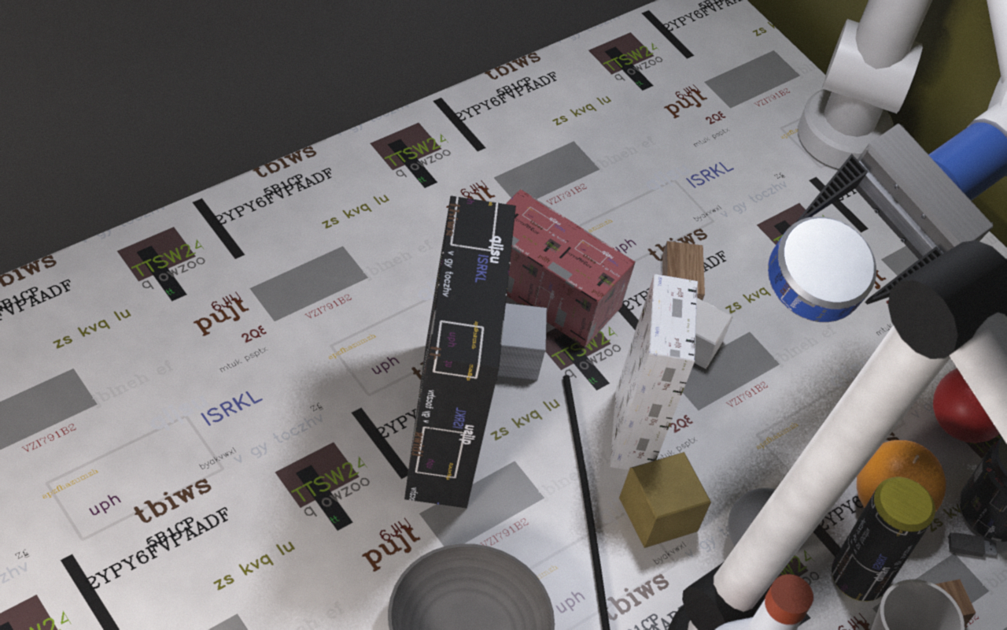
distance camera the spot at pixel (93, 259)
1.63 meters.
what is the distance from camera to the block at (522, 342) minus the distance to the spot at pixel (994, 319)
0.58 meters.
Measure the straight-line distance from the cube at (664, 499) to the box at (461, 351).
0.26 meters.
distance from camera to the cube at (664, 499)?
1.48 meters.
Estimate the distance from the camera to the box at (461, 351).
1.35 meters.
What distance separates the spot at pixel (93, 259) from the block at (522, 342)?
0.42 meters.
